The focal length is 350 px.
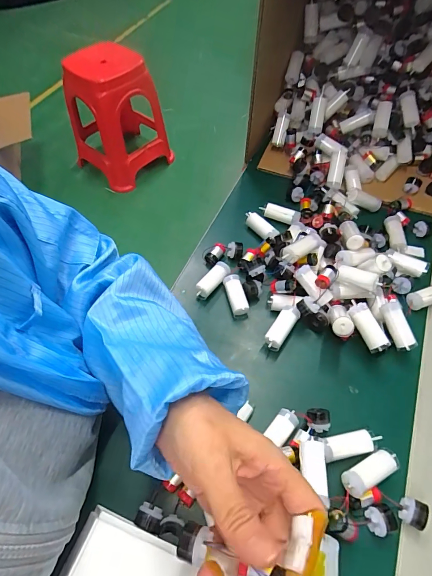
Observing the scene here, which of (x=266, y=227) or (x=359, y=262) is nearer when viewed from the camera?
(x=359, y=262)

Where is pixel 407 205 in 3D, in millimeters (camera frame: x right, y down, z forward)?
(272, -117, 499)

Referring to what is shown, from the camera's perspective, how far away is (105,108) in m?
1.315

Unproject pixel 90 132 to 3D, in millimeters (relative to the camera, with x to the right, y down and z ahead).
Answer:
(-567, -698, 1566)

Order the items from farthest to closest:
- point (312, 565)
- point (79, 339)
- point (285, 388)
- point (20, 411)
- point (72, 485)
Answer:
point (285, 388) > point (79, 339) > point (72, 485) > point (20, 411) > point (312, 565)

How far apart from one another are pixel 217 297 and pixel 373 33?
44.3 centimetres

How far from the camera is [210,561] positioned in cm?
21.1

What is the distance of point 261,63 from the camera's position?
19.86 inches

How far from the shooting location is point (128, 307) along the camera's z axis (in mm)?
297

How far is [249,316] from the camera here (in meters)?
0.415

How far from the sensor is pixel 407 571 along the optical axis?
295 millimetres

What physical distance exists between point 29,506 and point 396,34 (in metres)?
0.689

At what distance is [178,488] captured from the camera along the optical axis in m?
0.310

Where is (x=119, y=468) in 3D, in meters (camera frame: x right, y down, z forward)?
(-0.093, 0.173, 0.334)

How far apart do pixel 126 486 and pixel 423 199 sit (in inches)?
21.15

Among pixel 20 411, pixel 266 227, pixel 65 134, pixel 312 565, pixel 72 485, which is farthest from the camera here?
pixel 65 134

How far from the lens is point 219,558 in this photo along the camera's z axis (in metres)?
0.211

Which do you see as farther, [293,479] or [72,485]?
[72,485]

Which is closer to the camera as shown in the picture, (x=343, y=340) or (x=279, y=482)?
(x=279, y=482)

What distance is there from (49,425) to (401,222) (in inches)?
19.15

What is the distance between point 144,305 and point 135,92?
1.321 meters

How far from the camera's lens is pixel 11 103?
160.5cm

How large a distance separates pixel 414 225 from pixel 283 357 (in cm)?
27.0
